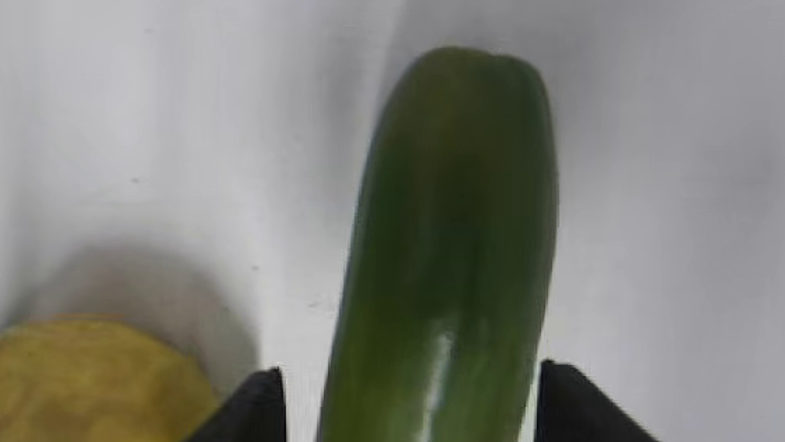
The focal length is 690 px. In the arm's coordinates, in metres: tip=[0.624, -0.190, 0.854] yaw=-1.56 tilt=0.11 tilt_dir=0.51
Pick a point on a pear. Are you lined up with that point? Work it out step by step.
Pear: pixel (62, 423)
Spot straight below the gripper: (412, 359)
Gap right in the image ≈ -0.068 m
Gap up in the image ≈ -0.011 m
Image right, in the arm's axes = (cos(yaw), sin(yaw)) = (cos(-1.56), sin(-1.56)) = (0.011, -1.000)
Image up, in the arm's axes = (-sin(yaw), cos(yaw)) = (1.000, 0.011)
Move = gap right * image right + gap up * image up = -0.068 * (0.011, -1.000) + (-0.011) * (1.000, 0.011) = (-0.012, 0.068) m
Goal = tip + move = (0.624, -0.190) + (-0.012, 0.068) = (0.612, -0.122) m
Length of the move = sqrt((-0.012)^2 + 0.068^2) = 0.069 m
Lined up (within 0.02 m)? 0.069 >= 0.02, so no
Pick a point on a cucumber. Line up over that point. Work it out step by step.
Cucumber: pixel (447, 239)
Spot straight below the gripper: (412, 359)
Gap right in the image ≈ 0.007 m
Gap up in the image ≈ 0.024 m
Image right, in the arm's axes = (cos(yaw), sin(yaw)) = (cos(-1.56), sin(-1.56)) = (0.011, -1.000)
Image up, in the arm's axes = (-sin(yaw), cos(yaw)) = (1.000, 0.011)
Move = gap right * image right + gap up * image up = 0.007 * (0.011, -1.000) + 0.024 * (1.000, 0.011) = (0.024, -0.007) m
Goal = tip + move = (0.624, -0.190) + (0.024, -0.007) = (0.648, -0.197) m
Length of the move = sqrt(0.024^2 + (-0.007)^2) = 0.025 m
Lined up before the move (within 0.02 m)? 0.025 >= 0.02, so no
